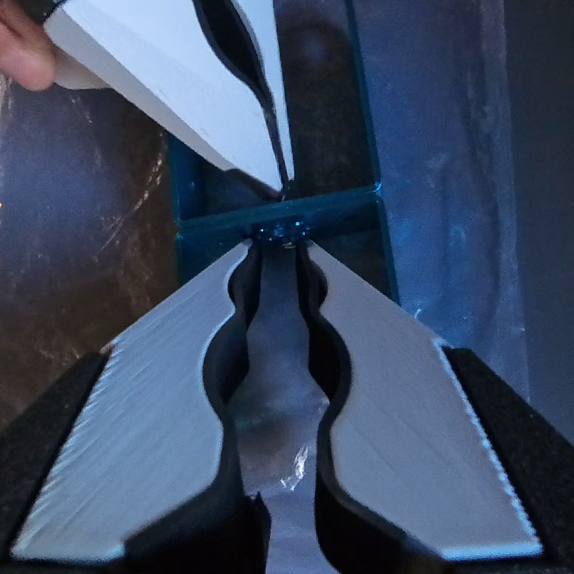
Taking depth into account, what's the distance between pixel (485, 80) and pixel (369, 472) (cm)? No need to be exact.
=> 13 cm
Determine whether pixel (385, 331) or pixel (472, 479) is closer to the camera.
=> Pixel (472, 479)
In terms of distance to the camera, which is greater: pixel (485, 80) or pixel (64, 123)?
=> Pixel (64, 123)
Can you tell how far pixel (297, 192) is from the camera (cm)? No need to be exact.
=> 17 cm
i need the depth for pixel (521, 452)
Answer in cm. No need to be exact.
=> 8 cm
